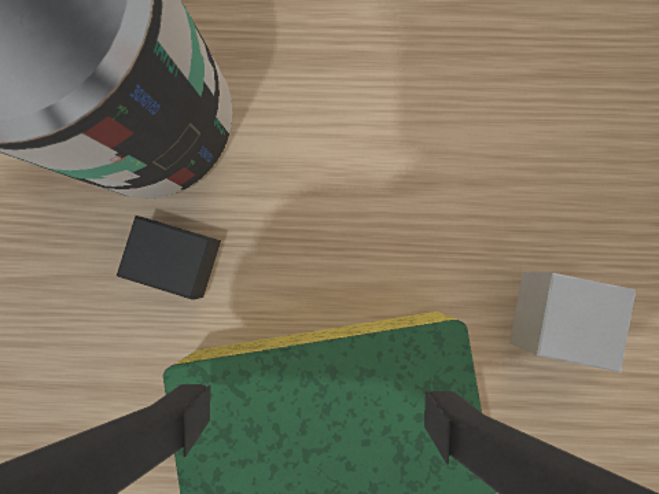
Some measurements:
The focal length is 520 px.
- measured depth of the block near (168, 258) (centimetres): 20.8
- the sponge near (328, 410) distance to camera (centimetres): 18.5
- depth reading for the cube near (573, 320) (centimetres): 19.5
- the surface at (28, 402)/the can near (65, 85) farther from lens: surface at (28, 402)
